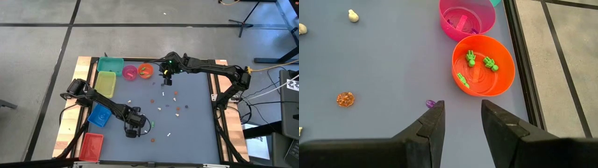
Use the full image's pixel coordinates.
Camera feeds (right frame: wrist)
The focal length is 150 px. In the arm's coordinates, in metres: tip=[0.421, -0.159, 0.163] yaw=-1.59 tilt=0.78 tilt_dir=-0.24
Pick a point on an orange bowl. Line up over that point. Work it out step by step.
Orange bowl: at (504, 79)
Where the gripper would land: (433, 130)
Offset right in the picture ~ 0.128 m
Offset up in the picture ~ 0.091 m
Picture right, in the arm's axes = (cos(yaw), sin(yaw)) = (cos(-1.59), sin(-1.59)) = (-0.019, -1.000)
Picture up, in the arm's axes = (-sin(yaw), cos(yaw)) = (1.000, -0.019)
Move = offset right * picture right + offset up * picture up = 0.128 * (-0.019, -1.000) + 0.091 * (1.000, -0.019) = (0.089, -0.130) m
Target = tip + move = (0.421, -0.159) + (0.089, -0.130) = (0.510, -0.289) m
Length of the move = sqrt(0.089**2 + (-0.130)**2) = 0.158 m
Lined up to begin with (within 0.02 m)? 0.158 >= 0.02, so no
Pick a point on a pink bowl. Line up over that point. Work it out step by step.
Pink bowl: at (453, 30)
Where the gripper would land: (433, 130)
Offset right in the picture ~ 0.027 m
Offset up in the picture ~ 0.181 m
Picture right, in the arm's axes = (cos(yaw), sin(yaw)) = (cos(-1.59), sin(-1.59)) = (-0.019, -1.000)
Picture up, in the arm's axes = (-sin(yaw), cos(yaw)) = (1.000, -0.019)
Move = offset right * picture right + offset up * picture up = 0.027 * (-0.019, -1.000) + 0.181 * (1.000, -0.019) = (0.180, -0.030) m
Target = tip + move = (0.421, -0.159) + (0.180, -0.030) = (0.601, -0.189) m
Length of the move = sqrt(0.180**2 + (-0.030)**2) = 0.182 m
Lined up to begin with (within 0.02 m)? 0.182 >= 0.02, so no
